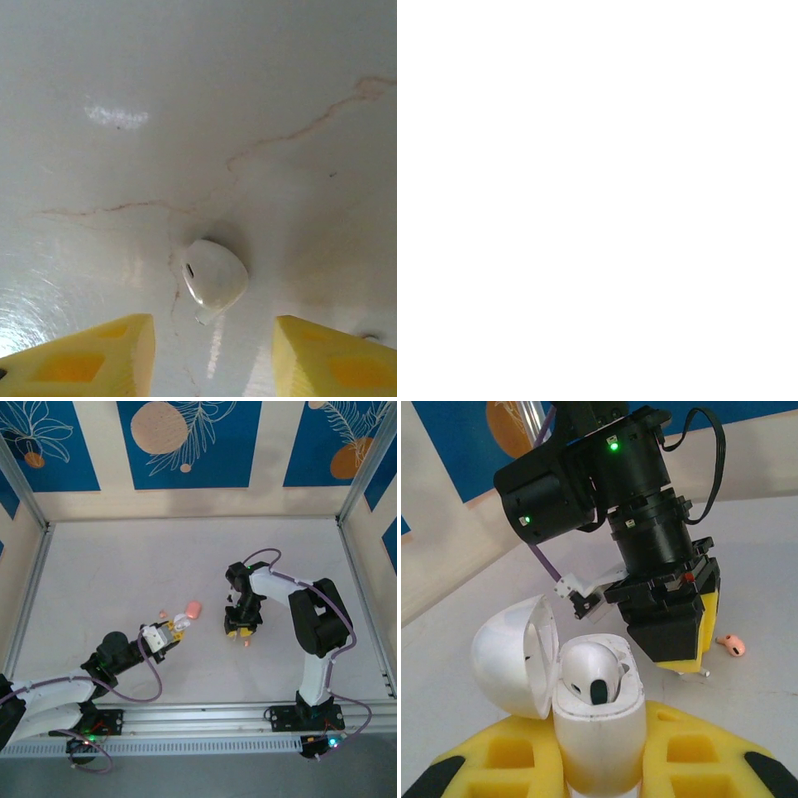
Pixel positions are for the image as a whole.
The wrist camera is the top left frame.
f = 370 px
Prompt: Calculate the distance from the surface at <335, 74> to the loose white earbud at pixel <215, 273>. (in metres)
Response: around 0.05 m

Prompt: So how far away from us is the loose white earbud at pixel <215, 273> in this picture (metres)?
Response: around 0.09 m

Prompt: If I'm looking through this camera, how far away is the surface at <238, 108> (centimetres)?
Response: around 7 cm

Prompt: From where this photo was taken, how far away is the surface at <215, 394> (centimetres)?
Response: around 15 cm

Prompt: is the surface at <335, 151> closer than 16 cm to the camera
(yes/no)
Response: yes

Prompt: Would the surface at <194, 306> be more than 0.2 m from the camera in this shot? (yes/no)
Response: no

